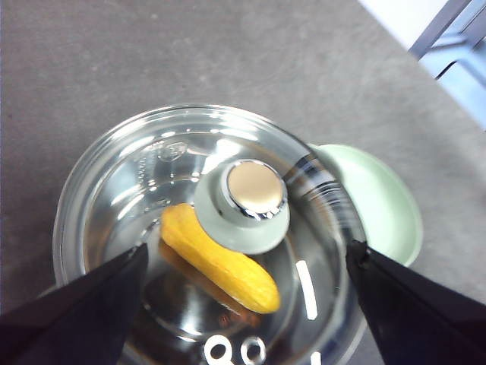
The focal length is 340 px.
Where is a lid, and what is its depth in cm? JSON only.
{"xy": [147, 166], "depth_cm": 31.0}
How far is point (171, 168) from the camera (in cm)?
33.1
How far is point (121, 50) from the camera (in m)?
0.516
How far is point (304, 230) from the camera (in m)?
0.334
